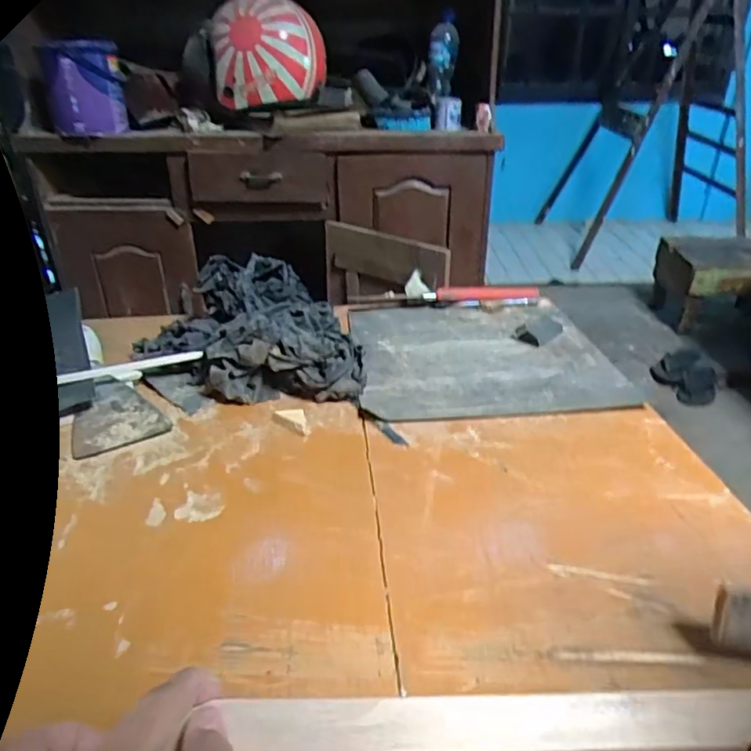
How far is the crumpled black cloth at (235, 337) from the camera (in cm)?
54.0
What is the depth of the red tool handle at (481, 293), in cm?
68.6
